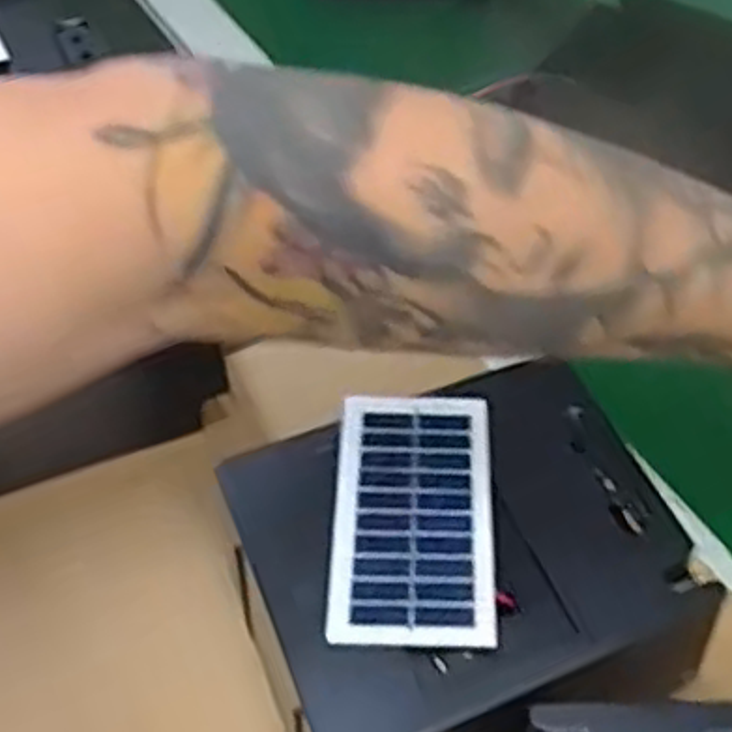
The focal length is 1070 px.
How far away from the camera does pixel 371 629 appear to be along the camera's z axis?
34.1 cm

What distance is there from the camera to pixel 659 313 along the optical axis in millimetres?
309

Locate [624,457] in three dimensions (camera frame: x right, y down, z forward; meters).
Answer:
(0.093, 0.033, 0.386)

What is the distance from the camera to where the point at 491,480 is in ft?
1.24

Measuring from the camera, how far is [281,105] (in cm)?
27.3

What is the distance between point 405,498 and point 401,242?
119 millimetres

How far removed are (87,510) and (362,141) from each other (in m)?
0.24

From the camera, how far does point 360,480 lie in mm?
375

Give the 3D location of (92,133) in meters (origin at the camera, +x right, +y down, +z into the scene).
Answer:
(-0.067, -0.057, 0.265)

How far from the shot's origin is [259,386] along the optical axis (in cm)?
50.1

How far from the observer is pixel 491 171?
0.28 meters

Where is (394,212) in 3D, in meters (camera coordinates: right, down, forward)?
(0.007, -0.040, 0.275)

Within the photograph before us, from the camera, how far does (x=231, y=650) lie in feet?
1.37

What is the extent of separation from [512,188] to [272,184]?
0.06m

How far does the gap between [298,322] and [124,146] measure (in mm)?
67

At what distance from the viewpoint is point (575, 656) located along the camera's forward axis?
0.34 meters

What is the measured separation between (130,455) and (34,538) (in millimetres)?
49

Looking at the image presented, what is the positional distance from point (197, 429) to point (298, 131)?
23.0 centimetres

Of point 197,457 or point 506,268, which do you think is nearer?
point 506,268
